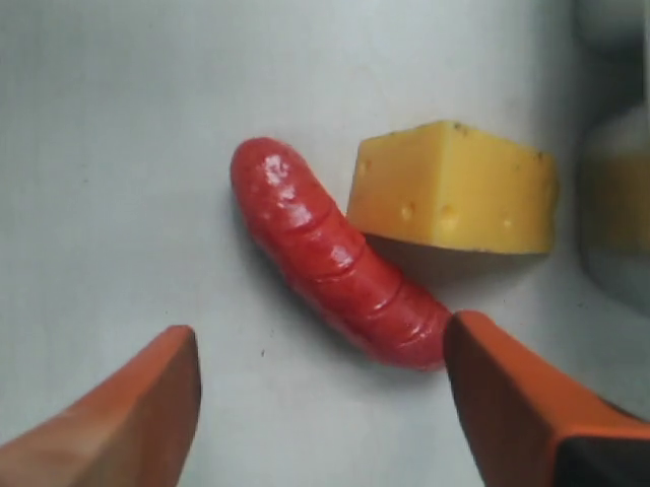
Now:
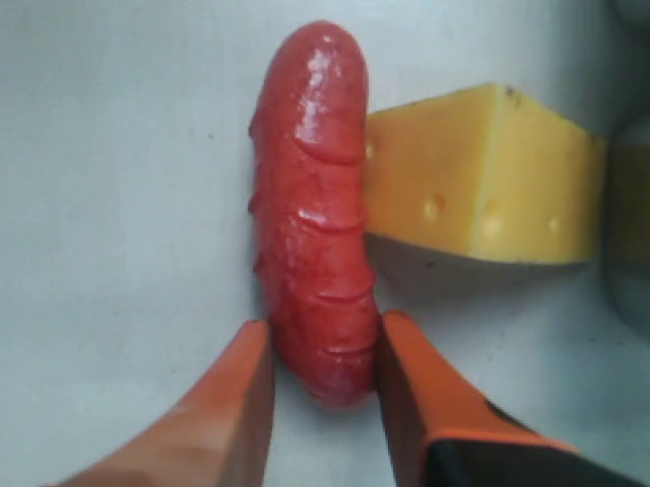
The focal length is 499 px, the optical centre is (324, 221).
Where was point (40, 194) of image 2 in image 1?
[127, 203]
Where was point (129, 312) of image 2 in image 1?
[196, 294]
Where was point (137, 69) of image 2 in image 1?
[200, 106]
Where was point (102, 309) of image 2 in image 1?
[175, 292]
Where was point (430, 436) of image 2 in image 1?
on the gripper
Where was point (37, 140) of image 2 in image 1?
[125, 162]
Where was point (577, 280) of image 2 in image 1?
[552, 264]
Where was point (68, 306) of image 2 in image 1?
[149, 290]
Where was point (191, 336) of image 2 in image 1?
[244, 312]
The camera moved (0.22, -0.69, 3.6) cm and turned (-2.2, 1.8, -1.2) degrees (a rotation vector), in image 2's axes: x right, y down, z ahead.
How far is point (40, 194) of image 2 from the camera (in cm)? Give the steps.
In image 1: (127, 203)
Lens distortion: small
With the camera's turn undone = (127, 203) rotated by (2.2, -1.8, 1.2) degrees = (109, 179)
Parallax in x = 109 - 40 = 69 px
Pixels from centre = 109 - 324 = -215 px
Depth = (focal length * move right - pixels from centre * move ahead) / parallax = (499 * 0.22 - (-215) * 3.6) / 69 = (109.78 - (-774)) / 69 = 883.78 / 69 = 12.8 cm
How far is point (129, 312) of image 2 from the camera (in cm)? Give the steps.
In image 1: (196, 294)
Lens distortion: small
With the camera's turn undone = (196, 294) rotated by (2.2, -1.8, 1.2) degrees = (178, 272)
Parallax in x = 178 - 129 = 49 px
Pixels from centre = 178 - 324 = -146 px
Depth = (focal length * move right - pixels from centre * move ahead) / parallax = (499 * 0.22 - (-146) * 3.6) / 49 = (109.78 - (-525.6)) / 49 = 635.38 / 49 = 13.0 cm
